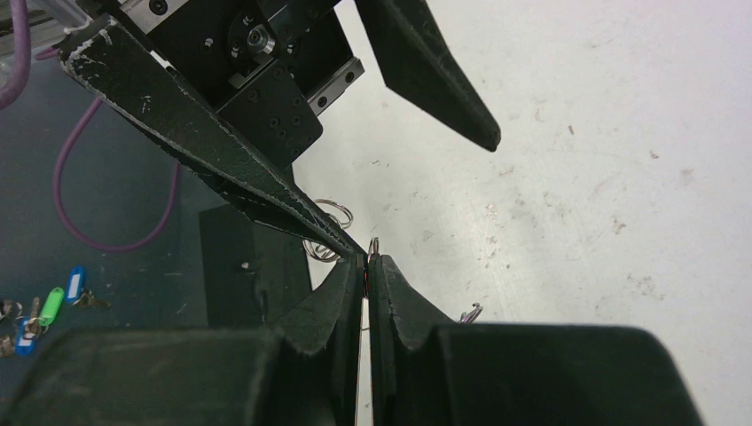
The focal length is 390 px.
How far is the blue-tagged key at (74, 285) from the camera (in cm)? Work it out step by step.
Real size ≈ 4.9 cm
Edges: (71, 303), (79, 266)
Size in pixels = sqrt((79 - 71)^2 + (303 - 266)^2) = 38 px
Distance = focal length * real size / size in pixels = 390 * 4.9 / 38 = 50.3 cm
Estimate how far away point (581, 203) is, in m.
0.43
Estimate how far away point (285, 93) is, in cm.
17.7
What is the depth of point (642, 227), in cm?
41.4
